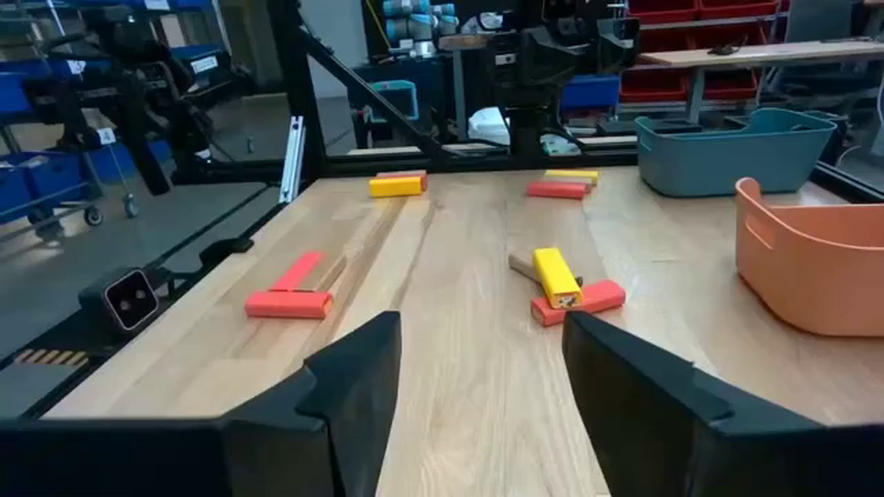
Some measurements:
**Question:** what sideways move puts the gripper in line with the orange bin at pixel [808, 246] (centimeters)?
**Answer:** Roughly 22.6 cm right for the orange bin at pixel [808, 246].

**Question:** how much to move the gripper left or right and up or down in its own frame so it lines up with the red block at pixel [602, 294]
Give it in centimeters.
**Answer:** Aligning the claw with the red block at pixel [602, 294] in the tool frame takes 11.8 cm right and 10.6 cm down.

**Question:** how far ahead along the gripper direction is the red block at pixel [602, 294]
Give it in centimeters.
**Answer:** Around 23.3 cm to go.

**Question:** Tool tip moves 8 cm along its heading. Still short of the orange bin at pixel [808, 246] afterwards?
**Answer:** Yes

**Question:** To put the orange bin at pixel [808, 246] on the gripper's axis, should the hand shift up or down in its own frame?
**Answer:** To aim directly at the orange bin at pixel [808, 246], the end effector must shift, in its own frame, down.

